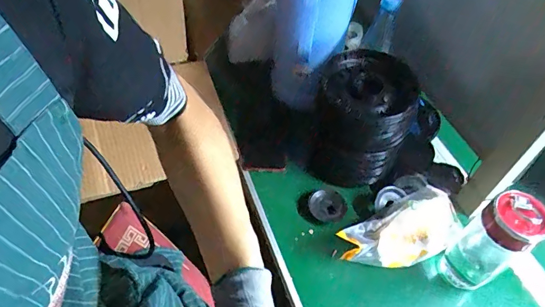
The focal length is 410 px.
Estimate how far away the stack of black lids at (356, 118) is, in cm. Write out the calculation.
Edges: (377, 50), (345, 187)
Physical size ~ 23.3 cm
Size in the image = sqrt((377 - 345)**2 + (187 - 50)**2) = 141 px
Distance from the camera = focal length * physical size / size in the image = 410 * 23.3 / 141 = 67.8 cm
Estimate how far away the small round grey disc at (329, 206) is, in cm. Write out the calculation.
Edges: (308, 206), (347, 206)
Physical size ~ 6.3 cm
Size in the image = 347 - 308 = 39 px
Distance from the camera = focal length * physical size / size in the image = 410 * 6.3 / 39 = 66.2 cm
